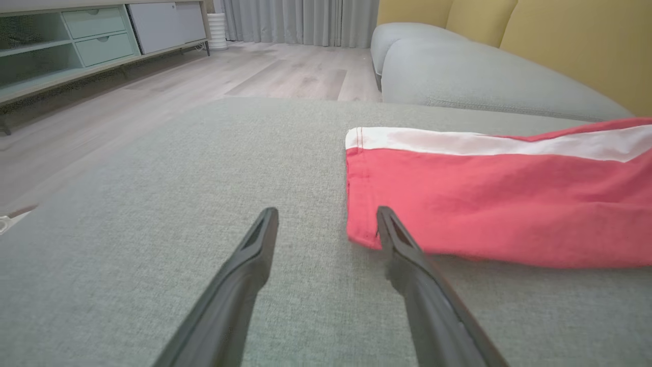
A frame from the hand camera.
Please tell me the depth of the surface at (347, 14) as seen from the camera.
Its depth is about 120.6 in.

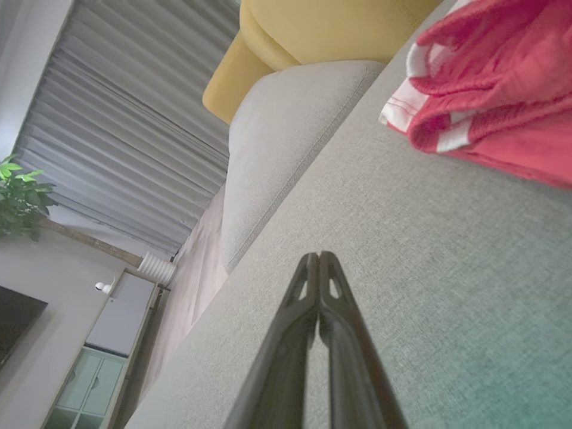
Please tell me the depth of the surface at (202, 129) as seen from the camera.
Its depth is about 140.9 in.

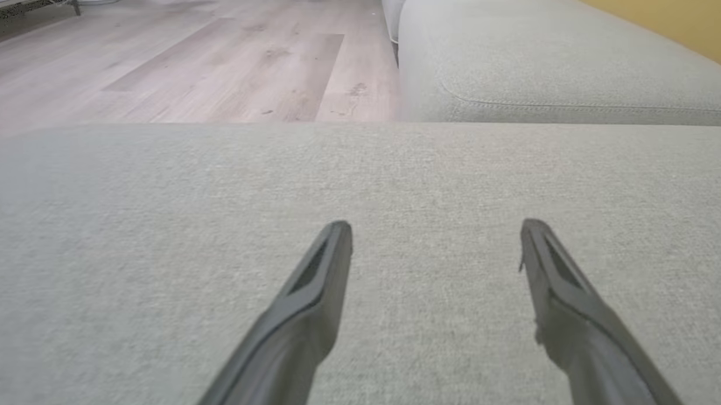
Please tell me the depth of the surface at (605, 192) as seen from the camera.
Its depth is about 9.8 in.

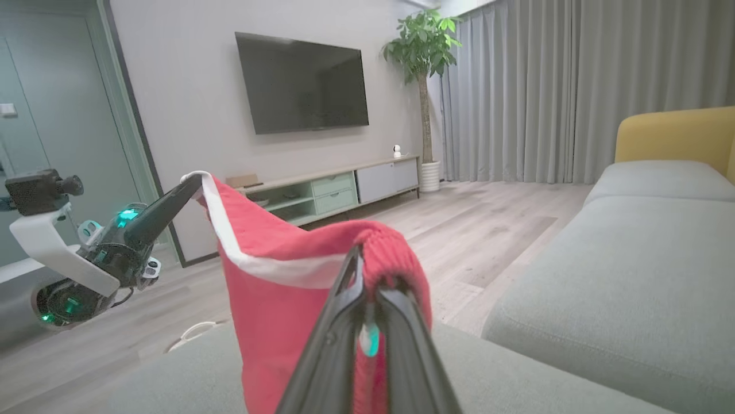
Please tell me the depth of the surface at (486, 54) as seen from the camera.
Its depth is about 131.1 in.

